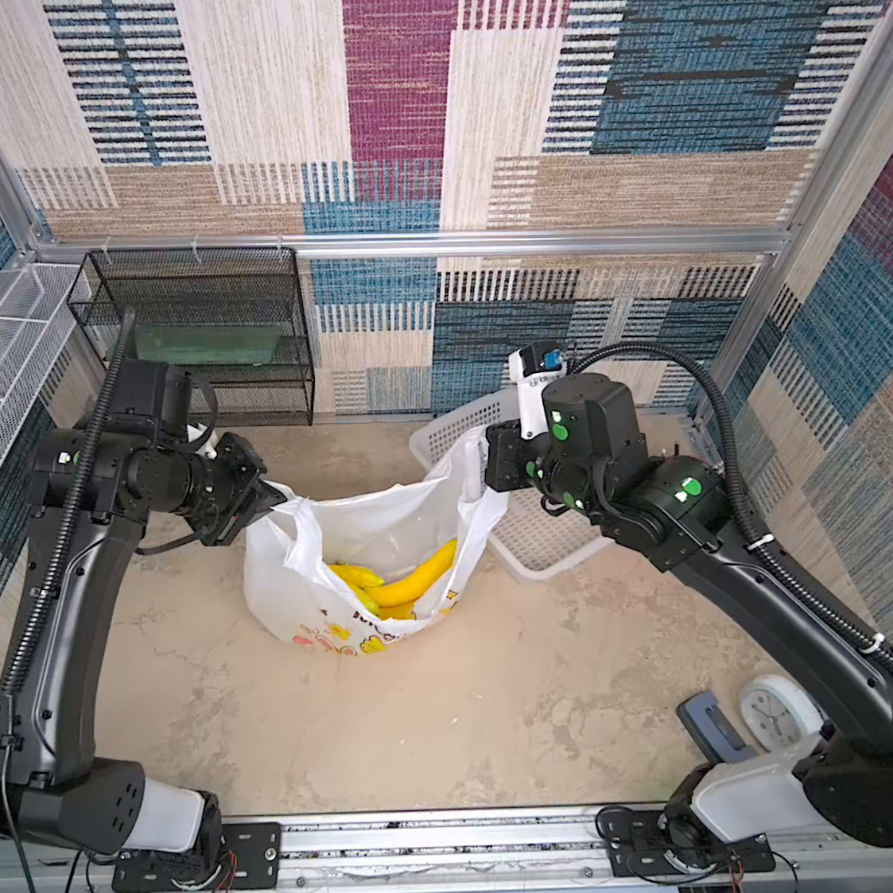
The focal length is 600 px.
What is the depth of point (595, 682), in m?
0.893
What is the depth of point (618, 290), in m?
1.068
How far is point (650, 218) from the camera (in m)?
0.957
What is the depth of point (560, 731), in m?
0.847
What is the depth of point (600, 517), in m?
0.482
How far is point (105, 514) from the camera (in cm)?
42.1
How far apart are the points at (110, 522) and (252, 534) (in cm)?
31.0
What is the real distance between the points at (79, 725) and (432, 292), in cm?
86.1
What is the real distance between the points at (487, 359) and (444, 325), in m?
0.118
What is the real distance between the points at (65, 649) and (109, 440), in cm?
14.8
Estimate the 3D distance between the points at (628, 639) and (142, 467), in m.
0.787
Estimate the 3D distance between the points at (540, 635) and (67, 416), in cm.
88.1
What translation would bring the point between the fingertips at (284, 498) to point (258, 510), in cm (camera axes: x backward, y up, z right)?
6.2, -1.1, -1.5
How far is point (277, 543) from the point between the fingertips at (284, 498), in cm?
7.4
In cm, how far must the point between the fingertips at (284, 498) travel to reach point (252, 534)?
8.2
